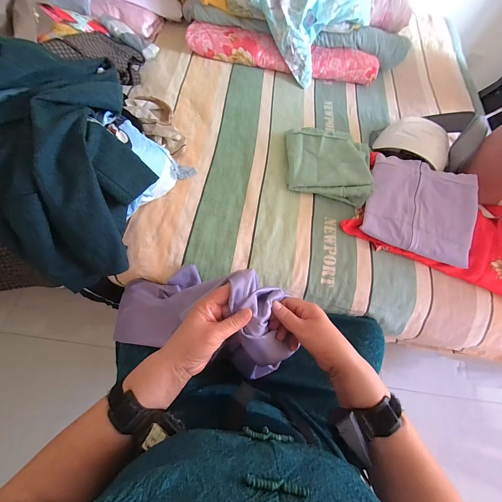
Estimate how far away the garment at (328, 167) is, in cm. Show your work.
Edge pixels: (287, 178), (373, 178)
Real size ≈ 27.3 cm
Size in pixels = 373 - 287 = 86 px
Focal length ≈ 250 px
Depth = focal length * real size / size in pixels = 250 * 27.3 / 86 = 79.4 cm
